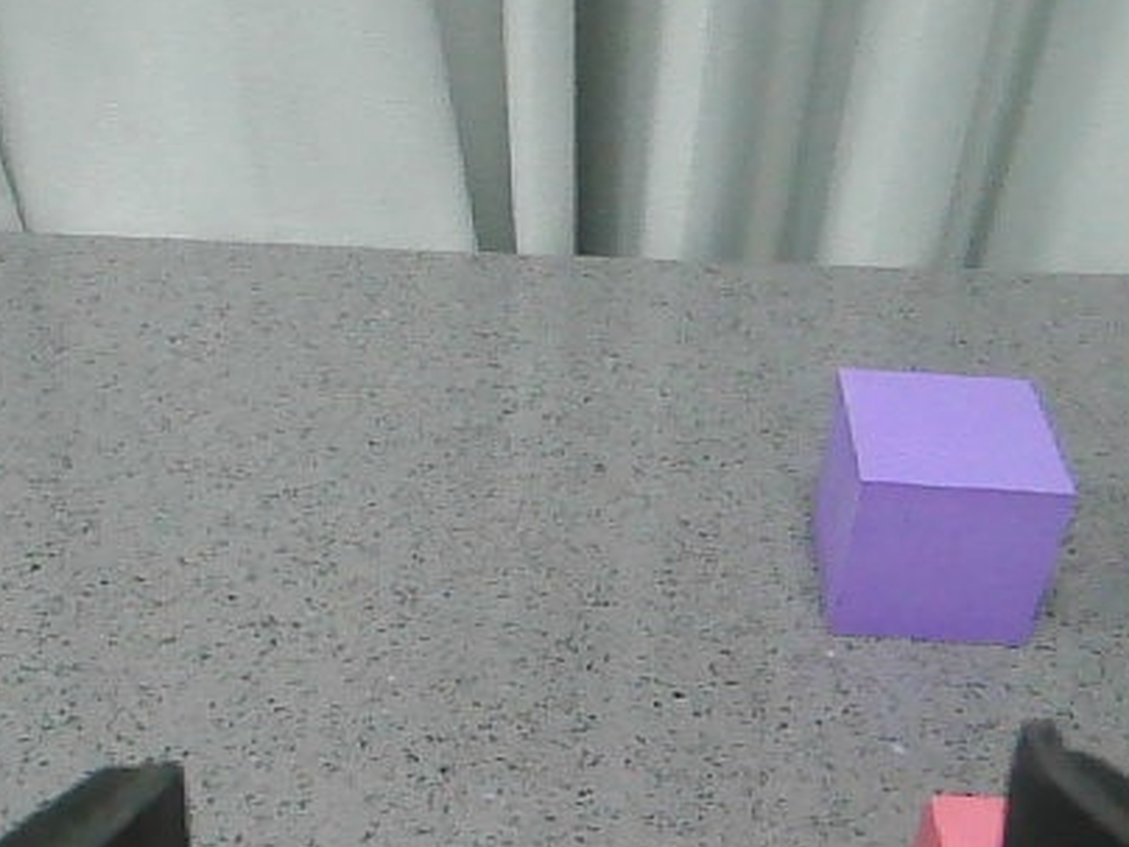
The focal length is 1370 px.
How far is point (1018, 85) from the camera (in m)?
0.605
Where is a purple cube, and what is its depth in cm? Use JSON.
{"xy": [951, 493], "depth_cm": 38.8}
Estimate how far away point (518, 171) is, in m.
0.598
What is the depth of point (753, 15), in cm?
58.2
